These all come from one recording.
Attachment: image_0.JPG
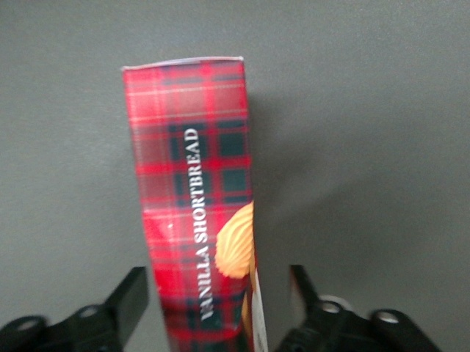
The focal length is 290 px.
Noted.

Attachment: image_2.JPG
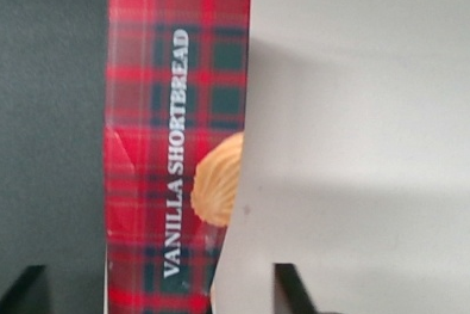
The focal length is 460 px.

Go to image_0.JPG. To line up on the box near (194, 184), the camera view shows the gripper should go up.
